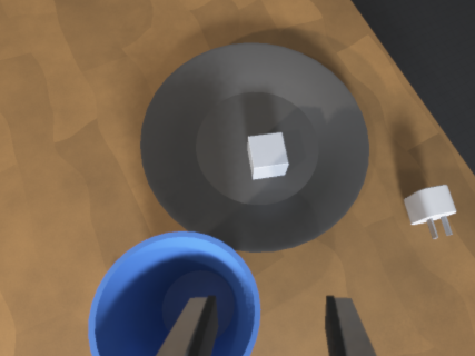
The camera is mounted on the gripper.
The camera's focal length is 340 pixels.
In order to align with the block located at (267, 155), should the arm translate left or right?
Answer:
left
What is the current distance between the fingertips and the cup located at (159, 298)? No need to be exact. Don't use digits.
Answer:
eighteen centimetres
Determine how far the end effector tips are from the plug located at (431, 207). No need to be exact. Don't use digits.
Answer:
twenty-one centimetres
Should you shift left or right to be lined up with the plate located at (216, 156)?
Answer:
left
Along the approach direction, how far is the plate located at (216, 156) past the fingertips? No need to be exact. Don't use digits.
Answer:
twenty-one centimetres
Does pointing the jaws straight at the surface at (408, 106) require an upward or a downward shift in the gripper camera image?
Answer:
up
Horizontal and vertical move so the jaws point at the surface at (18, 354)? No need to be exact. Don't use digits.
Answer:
eighteen centimetres left; thirteen centimetres down
